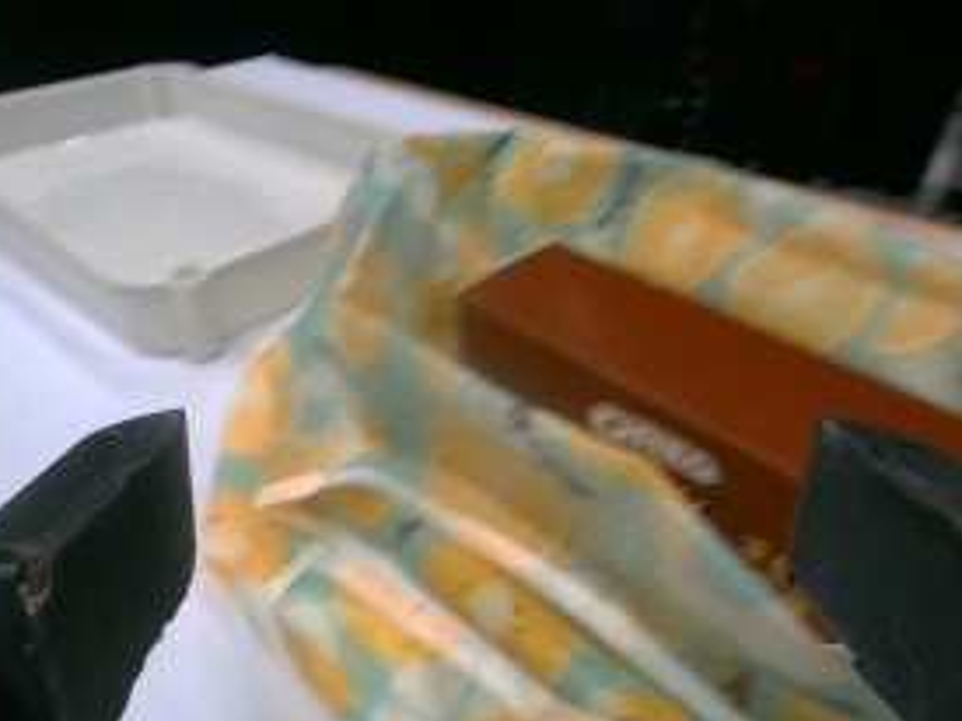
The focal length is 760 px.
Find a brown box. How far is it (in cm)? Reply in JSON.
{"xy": [680, 383], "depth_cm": 20.5}
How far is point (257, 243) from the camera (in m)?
0.40
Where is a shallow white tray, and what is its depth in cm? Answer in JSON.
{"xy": [152, 180], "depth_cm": 47.7}
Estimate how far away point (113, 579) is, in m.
0.07
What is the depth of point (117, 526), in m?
0.07
